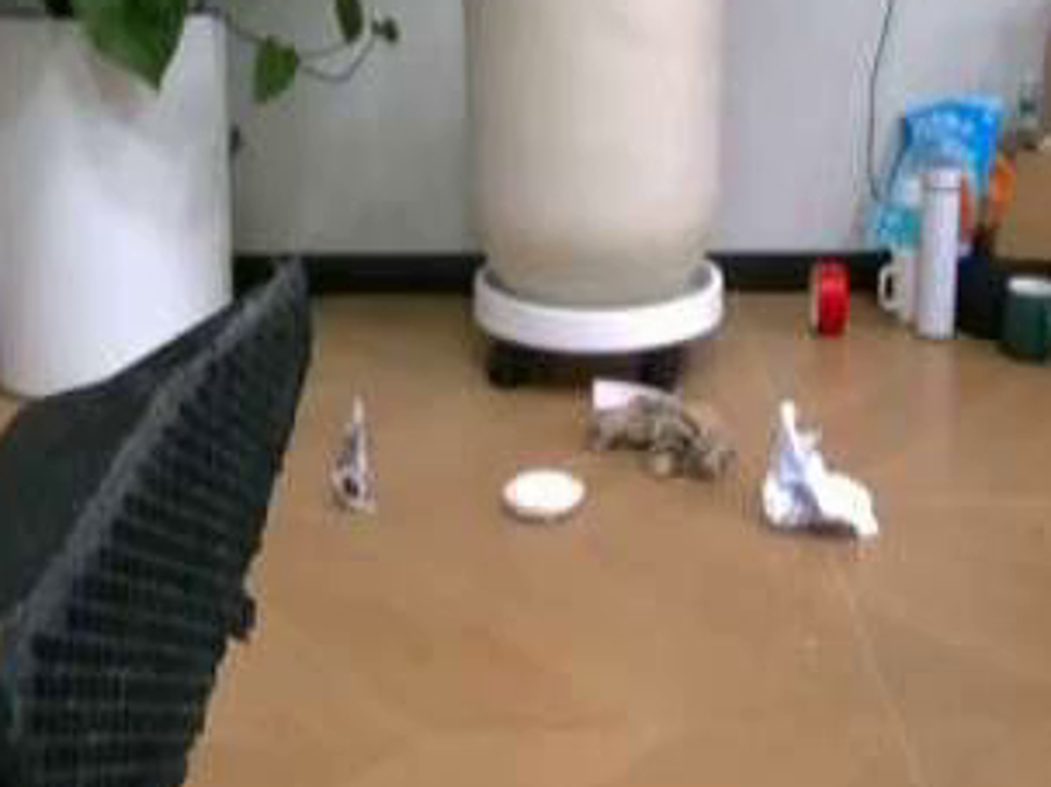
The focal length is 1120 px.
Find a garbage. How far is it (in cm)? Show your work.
Location: (678, 438)
Edge pixels: (596, 407), (731, 461)
Size in pixels = sqrt((731 - 596)^2 + (461 - 407)^2) = 145 px
Physical size ≈ 19.2 cm
Depth = focal length * physical size / size in pixels = 1120 * 19.2 / 145 = 148.3 cm
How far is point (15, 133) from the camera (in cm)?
149.8
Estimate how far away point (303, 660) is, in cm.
101.8
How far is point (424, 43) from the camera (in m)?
2.015
